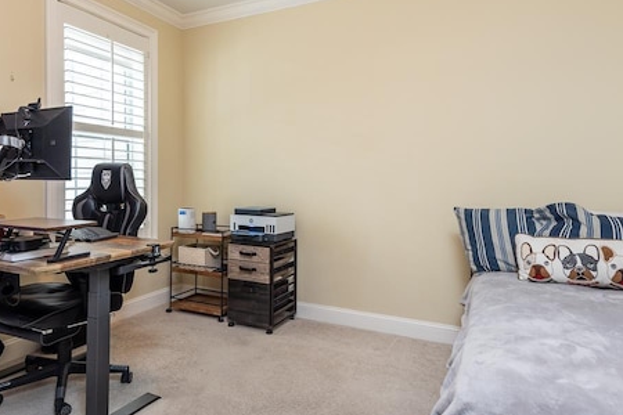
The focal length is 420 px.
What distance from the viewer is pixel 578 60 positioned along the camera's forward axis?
9.15 feet

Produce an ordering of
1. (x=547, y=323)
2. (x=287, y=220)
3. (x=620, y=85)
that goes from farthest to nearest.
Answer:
(x=287, y=220), (x=620, y=85), (x=547, y=323)

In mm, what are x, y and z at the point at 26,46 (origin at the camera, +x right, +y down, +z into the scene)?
(-1840, -1040, 2573)

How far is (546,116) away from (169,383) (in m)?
2.85

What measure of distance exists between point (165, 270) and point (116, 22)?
7.03ft

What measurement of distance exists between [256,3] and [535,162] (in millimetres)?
2553

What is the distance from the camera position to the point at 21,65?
254cm

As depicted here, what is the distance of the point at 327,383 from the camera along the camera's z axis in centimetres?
238

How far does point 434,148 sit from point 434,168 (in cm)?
14

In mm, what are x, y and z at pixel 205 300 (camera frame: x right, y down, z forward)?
(-970, 851, 3687)

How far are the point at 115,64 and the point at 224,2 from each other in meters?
1.13

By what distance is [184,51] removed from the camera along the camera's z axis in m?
4.02

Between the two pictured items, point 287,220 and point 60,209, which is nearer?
point 60,209

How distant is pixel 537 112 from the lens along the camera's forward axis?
2878 millimetres

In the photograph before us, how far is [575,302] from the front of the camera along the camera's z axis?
1.89 m

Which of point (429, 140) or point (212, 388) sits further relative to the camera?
point (429, 140)

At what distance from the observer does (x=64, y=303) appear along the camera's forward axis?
1.92 meters

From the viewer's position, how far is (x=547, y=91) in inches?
112

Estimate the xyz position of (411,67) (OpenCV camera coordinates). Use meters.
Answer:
(0.72, -1.03, 3.19)

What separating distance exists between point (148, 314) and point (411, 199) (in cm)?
237

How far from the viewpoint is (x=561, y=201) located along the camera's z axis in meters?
2.82

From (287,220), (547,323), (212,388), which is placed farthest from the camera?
(287,220)

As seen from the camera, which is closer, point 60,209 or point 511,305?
point 511,305
